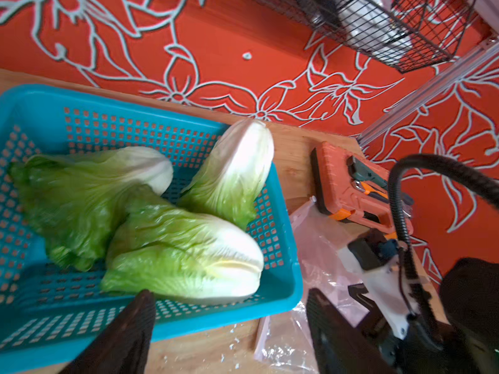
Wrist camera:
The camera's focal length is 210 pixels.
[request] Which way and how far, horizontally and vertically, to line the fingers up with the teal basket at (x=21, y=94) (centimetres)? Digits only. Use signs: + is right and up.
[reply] -22.7, 6.1
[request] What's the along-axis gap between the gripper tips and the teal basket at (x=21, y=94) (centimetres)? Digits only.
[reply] 18.3
